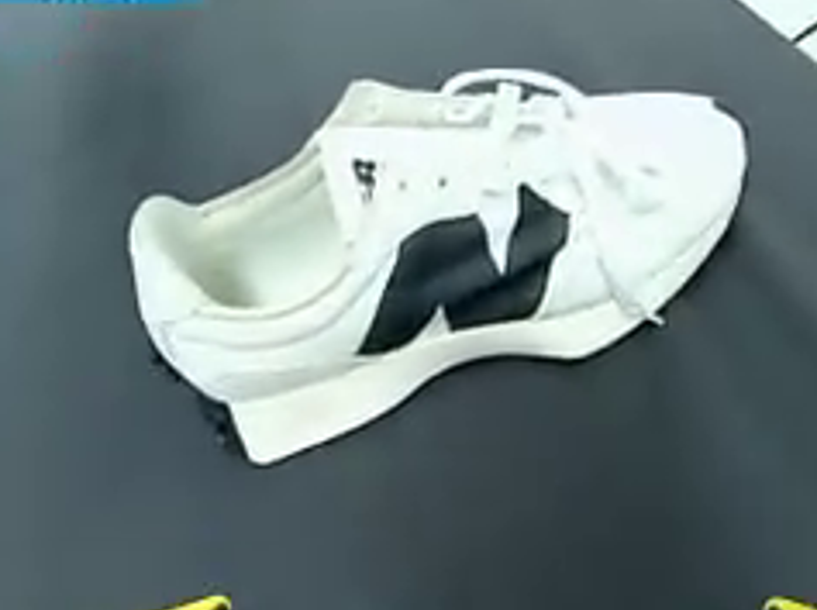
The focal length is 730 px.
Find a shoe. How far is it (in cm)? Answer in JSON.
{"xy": [494, 215], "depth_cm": 28.5}
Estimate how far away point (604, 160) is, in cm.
29.1
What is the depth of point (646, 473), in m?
0.296
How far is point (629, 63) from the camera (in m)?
0.451
